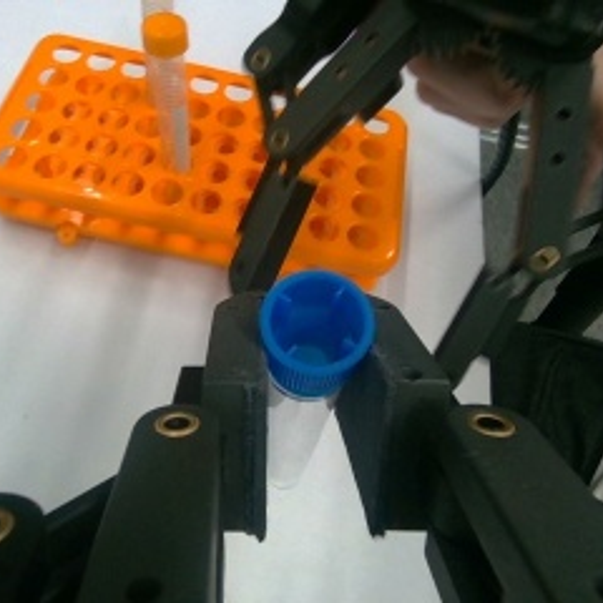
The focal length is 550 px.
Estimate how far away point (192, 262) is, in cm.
34.1
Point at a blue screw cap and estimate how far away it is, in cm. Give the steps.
Position in the image: (315, 315)
Opposite edges: (316, 272), (316, 395)
Size in the image = 395 − 272 = 123 px
True size ≈ 2.1 cm
Distance = focal length × true size / size in the image = 550 × 2.1 / 123 = 9.4 cm
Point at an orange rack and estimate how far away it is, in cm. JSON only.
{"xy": [76, 177], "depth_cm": 30.8}
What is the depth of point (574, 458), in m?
0.411
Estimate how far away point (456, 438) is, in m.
0.069
